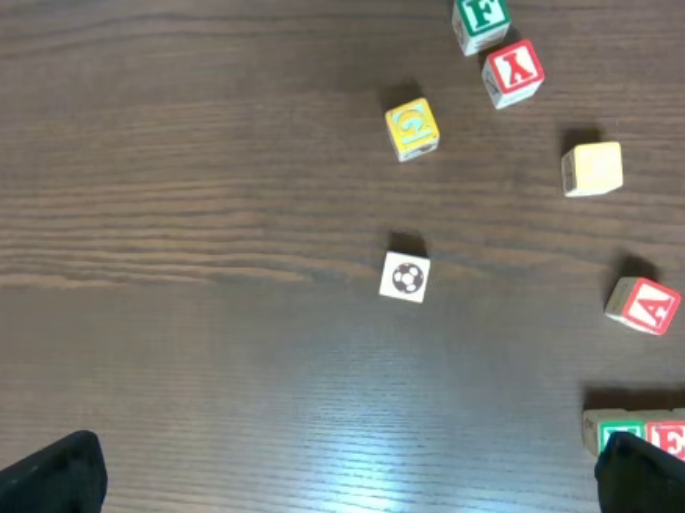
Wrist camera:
(1) Can you see if the soccer-ball cube seen at column 407, row 277 is left of the fingertips? Return a boolean.
Solution: False
(2) What is the depth value of the soccer-ball cube seen at column 407, row 277?
Solution: About 35.1 cm
